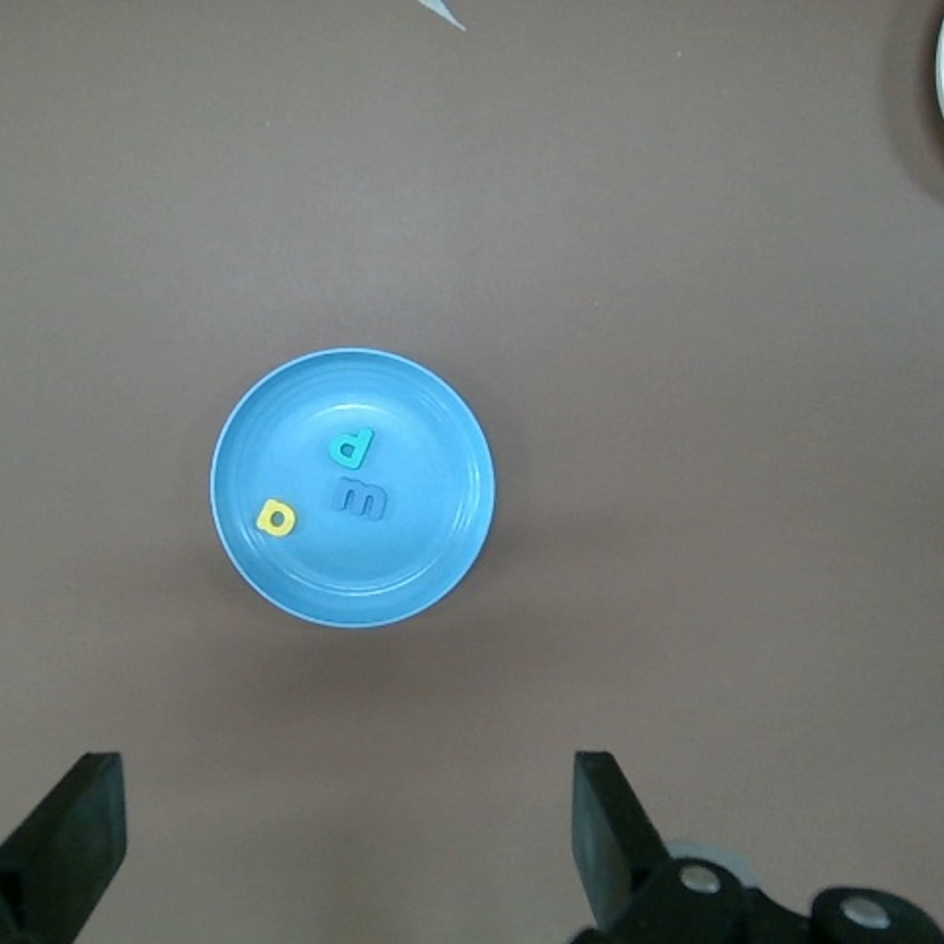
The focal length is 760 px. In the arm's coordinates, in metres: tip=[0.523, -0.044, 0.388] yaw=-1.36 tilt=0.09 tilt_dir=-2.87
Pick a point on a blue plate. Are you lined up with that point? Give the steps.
Blue plate: pixel (351, 476)
Where the gripper would land: (382, 472)
Error right in the picture ≈ -0.022 m
Error up in the picture ≈ -0.002 m
Picture right, in the arm's axes = (cos(yaw), sin(yaw)) = (cos(-1.36), sin(-1.36)) = (0.209, -0.978)
Picture up, in the arm's axes = (-sin(yaw), cos(yaw)) = (0.978, 0.209)
Move = error right × picture right + error up × picture up = -0.022 × (0.209, -0.978) + (-0.002) × (0.978, 0.209) = (-0.007, 0.021) m
Target = tip + move = (0.523, -0.044) + (-0.007, 0.021) = (0.516, -0.023) m
Length of the move = √((-0.007)² + 0.021²) = 0.022 m
Lined up (within 0.02 m)? 0.022 ≥ 0.02, so no
